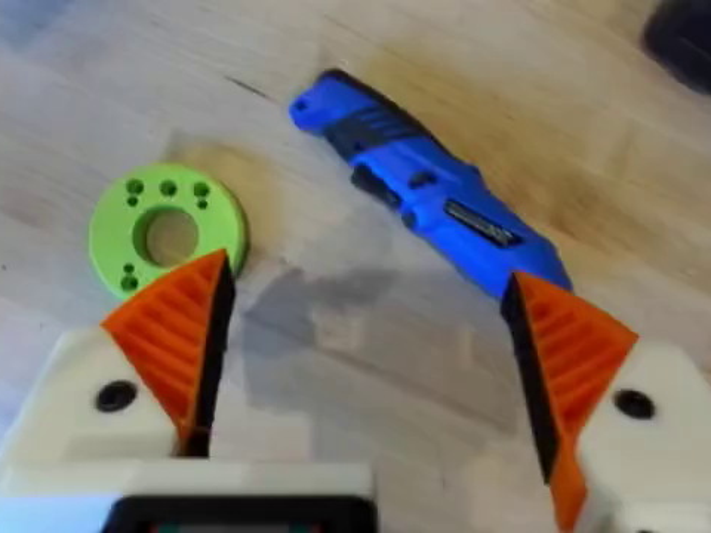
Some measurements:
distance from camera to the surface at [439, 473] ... 0.347 m
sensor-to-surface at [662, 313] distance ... 0.359 m
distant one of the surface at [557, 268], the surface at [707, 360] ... the surface at [707, 360]
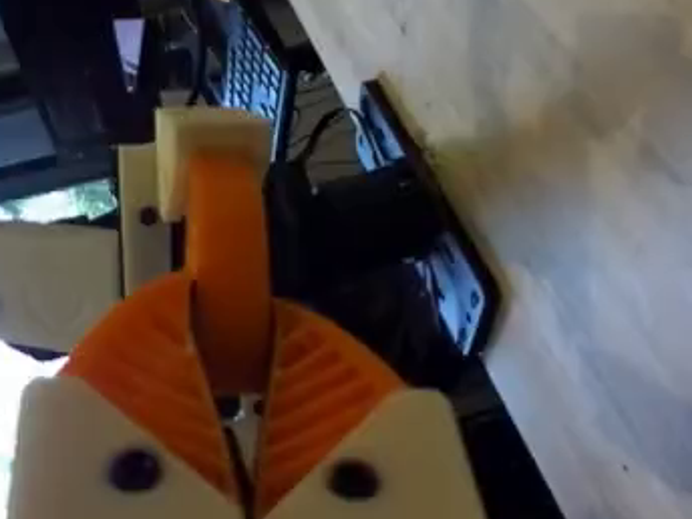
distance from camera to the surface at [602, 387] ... 0.348 m
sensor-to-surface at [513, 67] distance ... 0.351 m
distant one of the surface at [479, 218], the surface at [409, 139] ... the surface at [409, 139]
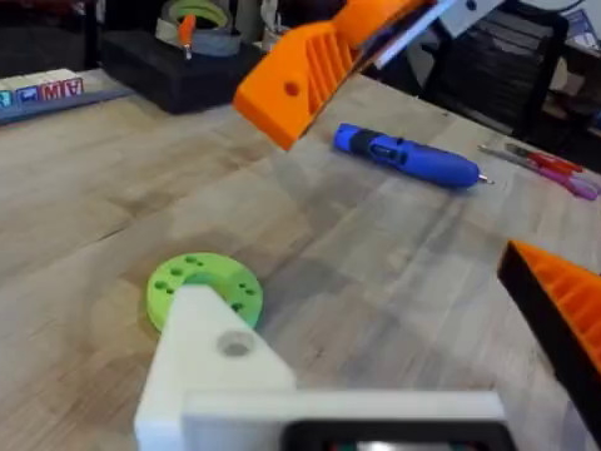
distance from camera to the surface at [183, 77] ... 0.592 m
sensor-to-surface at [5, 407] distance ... 0.265 m
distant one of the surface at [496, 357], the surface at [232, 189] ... the surface at [232, 189]
